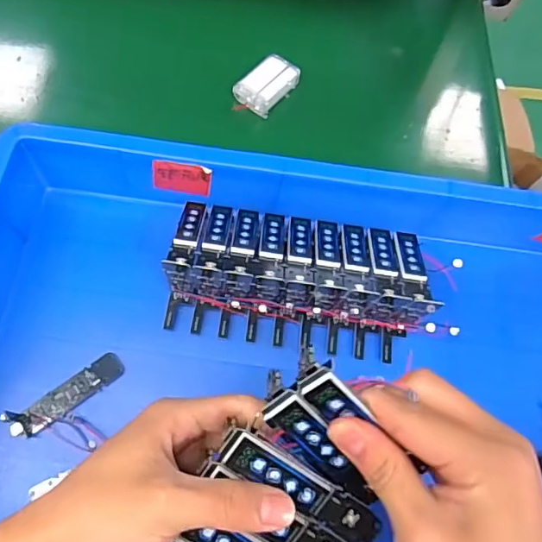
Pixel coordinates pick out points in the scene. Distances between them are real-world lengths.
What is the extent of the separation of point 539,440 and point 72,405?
1.102ft

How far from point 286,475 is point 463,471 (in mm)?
78

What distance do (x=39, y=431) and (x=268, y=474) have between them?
0.652 feet

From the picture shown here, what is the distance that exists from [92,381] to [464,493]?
0.848ft

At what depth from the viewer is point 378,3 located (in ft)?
2.306

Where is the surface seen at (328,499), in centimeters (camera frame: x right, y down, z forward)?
(2.6, 10.6, 25.6)

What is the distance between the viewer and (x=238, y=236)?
1.243 ft

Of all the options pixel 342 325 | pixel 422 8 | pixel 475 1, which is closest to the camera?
pixel 342 325

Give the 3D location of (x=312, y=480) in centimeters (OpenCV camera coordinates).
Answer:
(1.9, 9.6, 25.3)

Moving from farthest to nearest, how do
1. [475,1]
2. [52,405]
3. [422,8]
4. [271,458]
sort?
[422,8] → [475,1] → [52,405] → [271,458]

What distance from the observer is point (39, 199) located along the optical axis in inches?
16.63

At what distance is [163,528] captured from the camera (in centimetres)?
23.2

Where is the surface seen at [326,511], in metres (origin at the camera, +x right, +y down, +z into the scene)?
(0.026, 0.113, 0.259)

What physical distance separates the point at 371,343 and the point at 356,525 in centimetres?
16.3

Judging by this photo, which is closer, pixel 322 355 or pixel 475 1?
pixel 322 355

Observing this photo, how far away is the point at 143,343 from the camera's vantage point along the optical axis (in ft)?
1.298

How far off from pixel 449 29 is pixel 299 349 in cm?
50.2

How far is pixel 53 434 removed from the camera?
1.208ft

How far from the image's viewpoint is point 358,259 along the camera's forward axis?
38.0 centimetres

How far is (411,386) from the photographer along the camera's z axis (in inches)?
10.06

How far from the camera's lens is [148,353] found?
15.46 inches

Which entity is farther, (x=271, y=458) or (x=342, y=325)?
(x=342, y=325)
